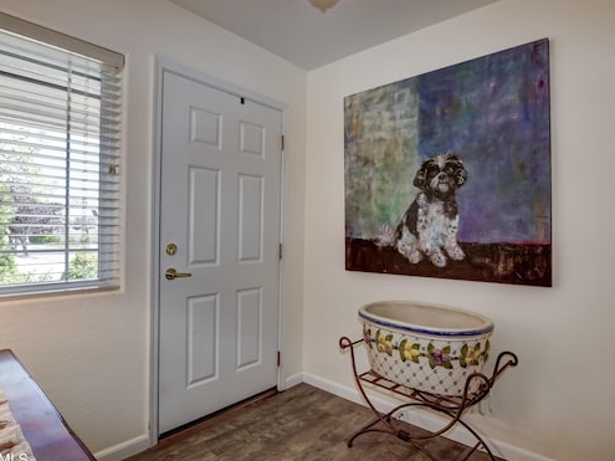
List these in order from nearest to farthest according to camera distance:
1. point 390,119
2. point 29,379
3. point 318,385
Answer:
1. point 29,379
2. point 390,119
3. point 318,385

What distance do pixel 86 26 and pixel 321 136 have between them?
1.59 meters

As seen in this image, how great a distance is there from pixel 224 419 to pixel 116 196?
1464 millimetres

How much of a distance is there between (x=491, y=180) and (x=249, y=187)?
1.46 metres

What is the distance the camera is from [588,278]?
5.58 ft

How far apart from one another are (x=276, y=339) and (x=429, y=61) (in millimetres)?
2113

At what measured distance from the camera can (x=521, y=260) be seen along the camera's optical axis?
184 centimetres

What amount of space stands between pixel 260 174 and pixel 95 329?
1339mm

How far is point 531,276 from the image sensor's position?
1.81 metres

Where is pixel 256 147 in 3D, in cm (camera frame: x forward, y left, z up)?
(246, 35, 57)

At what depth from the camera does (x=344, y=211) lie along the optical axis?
2582 mm

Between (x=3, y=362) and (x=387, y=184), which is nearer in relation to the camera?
(x=3, y=362)

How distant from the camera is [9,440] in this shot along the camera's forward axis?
760 millimetres

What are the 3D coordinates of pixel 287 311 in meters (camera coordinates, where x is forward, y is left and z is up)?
(2.71, 0.15, -0.60)

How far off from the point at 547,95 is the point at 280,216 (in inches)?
68.1

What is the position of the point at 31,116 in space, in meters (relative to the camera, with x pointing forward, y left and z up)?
(1.55, 1.21, 0.50)

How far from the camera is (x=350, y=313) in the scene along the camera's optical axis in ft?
8.45

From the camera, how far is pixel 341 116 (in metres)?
2.62

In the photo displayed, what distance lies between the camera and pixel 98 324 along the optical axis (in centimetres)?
174

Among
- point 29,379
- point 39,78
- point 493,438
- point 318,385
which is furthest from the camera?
point 318,385

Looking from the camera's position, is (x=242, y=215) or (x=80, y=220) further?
(x=242, y=215)

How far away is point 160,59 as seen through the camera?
1.91m
